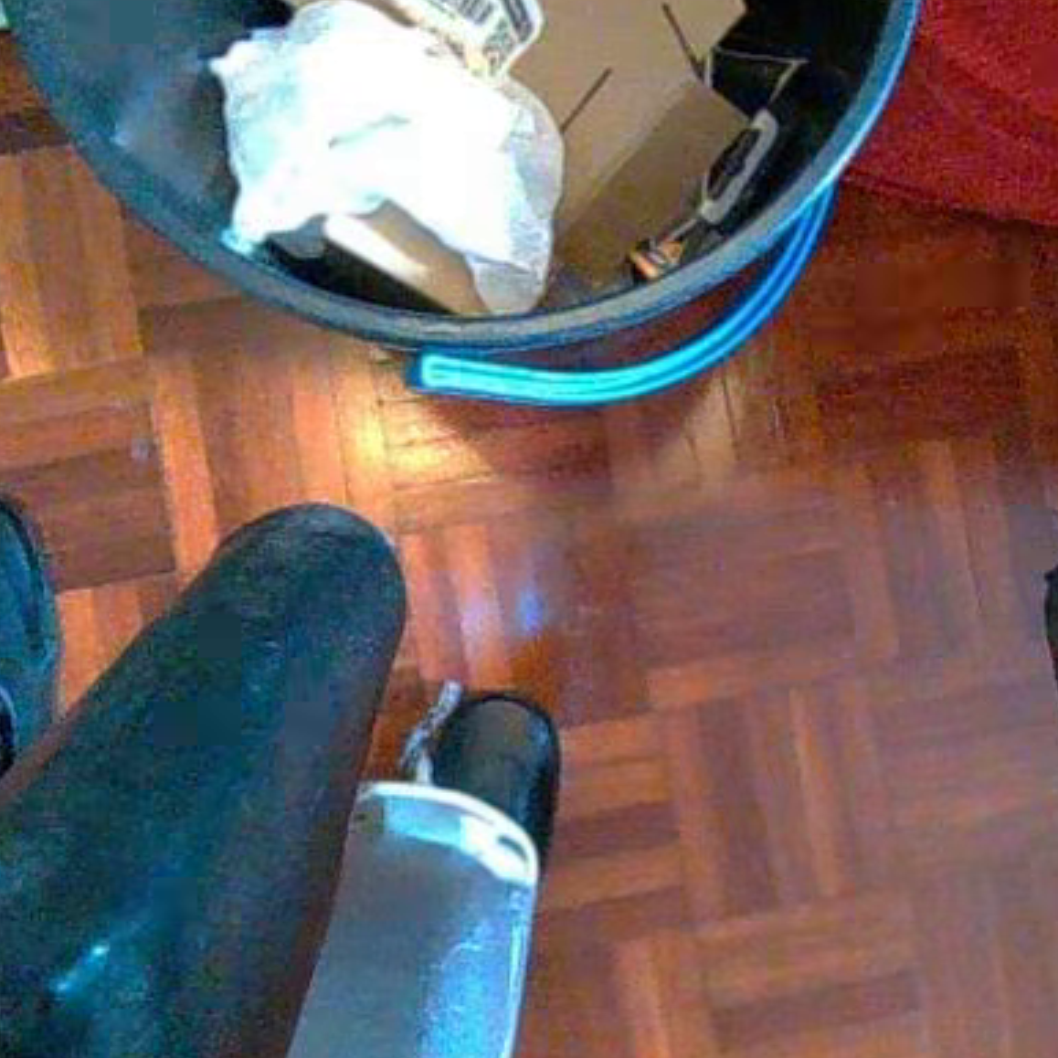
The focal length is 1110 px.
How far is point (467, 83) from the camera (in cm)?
45.0
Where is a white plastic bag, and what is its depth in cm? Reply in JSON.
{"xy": [354, 113], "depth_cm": 43.1}
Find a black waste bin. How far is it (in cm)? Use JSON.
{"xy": [116, 20], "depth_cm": 39.9}
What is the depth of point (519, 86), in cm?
46.5
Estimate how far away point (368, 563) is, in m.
0.089
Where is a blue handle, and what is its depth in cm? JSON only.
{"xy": [434, 374], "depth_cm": 36.7}
